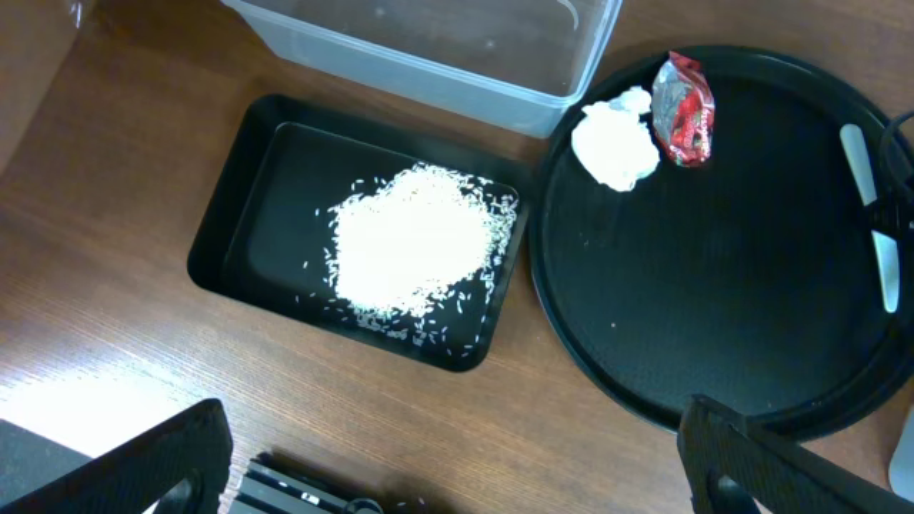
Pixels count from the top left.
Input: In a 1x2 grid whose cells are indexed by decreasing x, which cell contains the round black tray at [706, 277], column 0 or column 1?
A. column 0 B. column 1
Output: A
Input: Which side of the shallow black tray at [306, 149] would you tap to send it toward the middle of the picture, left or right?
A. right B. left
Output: B
